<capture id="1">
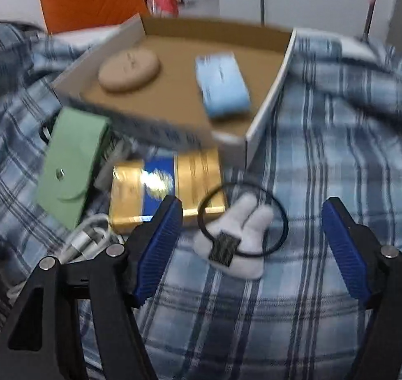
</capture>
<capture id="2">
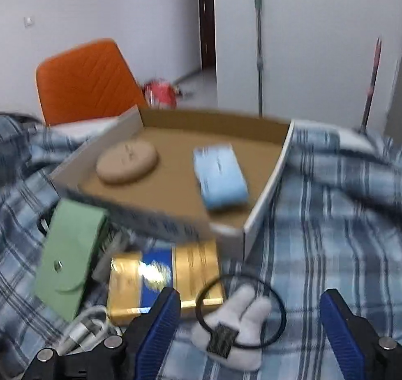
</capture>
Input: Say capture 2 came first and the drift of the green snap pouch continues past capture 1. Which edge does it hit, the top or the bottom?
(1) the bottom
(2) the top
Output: 2
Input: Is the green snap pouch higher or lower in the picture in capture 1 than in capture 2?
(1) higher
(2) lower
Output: 1
